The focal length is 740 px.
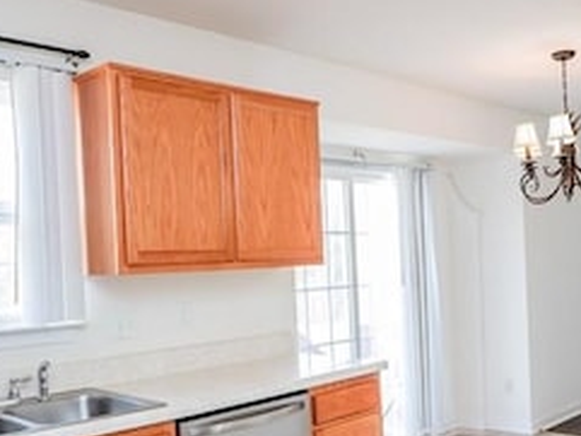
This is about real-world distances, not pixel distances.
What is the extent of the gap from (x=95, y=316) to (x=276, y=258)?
0.80 meters

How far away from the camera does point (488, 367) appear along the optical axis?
5528mm

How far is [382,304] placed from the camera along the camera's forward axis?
16.9 feet

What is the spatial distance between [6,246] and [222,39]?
1.39m

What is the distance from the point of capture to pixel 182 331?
3.26 meters

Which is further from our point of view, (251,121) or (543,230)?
(543,230)

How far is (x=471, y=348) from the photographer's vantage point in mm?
5597

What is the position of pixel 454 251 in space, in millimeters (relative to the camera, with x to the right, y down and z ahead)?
(1294, 276, 5706)

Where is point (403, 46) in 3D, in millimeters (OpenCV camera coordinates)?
(583, -857, 3790)

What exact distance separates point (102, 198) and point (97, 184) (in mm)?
67

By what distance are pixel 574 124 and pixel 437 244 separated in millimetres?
2096

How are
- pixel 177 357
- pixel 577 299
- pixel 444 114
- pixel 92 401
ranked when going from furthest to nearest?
1. pixel 577 299
2. pixel 444 114
3. pixel 177 357
4. pixel 92 401

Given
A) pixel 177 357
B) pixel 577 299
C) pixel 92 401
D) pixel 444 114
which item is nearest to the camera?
pixel 92 401

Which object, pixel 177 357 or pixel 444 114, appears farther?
pixel 444 114

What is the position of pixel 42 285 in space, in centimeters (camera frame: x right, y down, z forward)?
(-93, 26, 283)

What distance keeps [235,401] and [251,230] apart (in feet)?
2.72

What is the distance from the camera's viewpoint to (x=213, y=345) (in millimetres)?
3359

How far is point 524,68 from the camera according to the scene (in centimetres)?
427

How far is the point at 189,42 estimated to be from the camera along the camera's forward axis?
11.2 ft

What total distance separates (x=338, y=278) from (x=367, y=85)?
128 cm

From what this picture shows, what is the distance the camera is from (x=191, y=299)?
3315mm

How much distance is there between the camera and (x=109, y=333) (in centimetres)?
301
